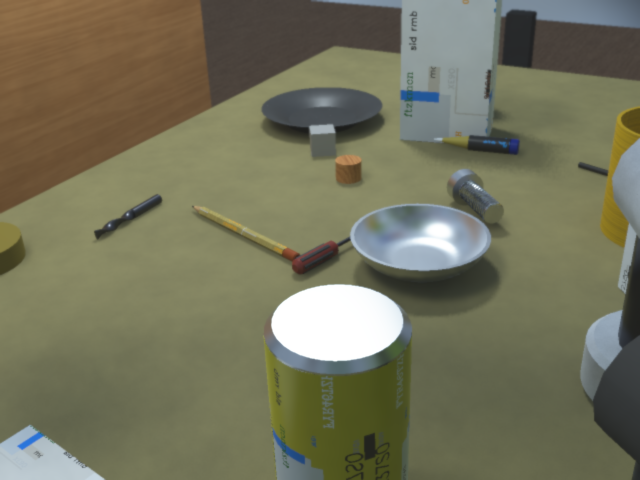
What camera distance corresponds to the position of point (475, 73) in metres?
0.795

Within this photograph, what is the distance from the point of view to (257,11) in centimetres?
540.0

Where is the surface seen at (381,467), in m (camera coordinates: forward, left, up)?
(0.346, -0.028, -0.102)

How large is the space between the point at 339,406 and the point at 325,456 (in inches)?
1.16

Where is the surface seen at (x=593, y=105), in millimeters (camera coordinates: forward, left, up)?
(933, -332, 163)

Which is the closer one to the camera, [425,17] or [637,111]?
[637,111]

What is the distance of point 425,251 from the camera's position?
2.062 feet

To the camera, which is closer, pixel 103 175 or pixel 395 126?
pixel 103 175

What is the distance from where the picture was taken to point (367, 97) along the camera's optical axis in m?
0.938

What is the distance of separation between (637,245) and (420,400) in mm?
157

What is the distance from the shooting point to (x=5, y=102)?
1025 millimetres

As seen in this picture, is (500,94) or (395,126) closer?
(395,126)

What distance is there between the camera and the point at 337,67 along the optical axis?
3.651ft

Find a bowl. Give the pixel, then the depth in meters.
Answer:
[420,241], 0.643 meters

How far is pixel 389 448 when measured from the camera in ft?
1.130

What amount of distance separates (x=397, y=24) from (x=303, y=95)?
4172 millimetres

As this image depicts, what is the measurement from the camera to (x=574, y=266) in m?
0.608

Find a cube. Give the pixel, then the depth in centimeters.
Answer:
(322, 140), 81.4 centimeters

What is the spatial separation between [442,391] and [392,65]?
28.34 inches
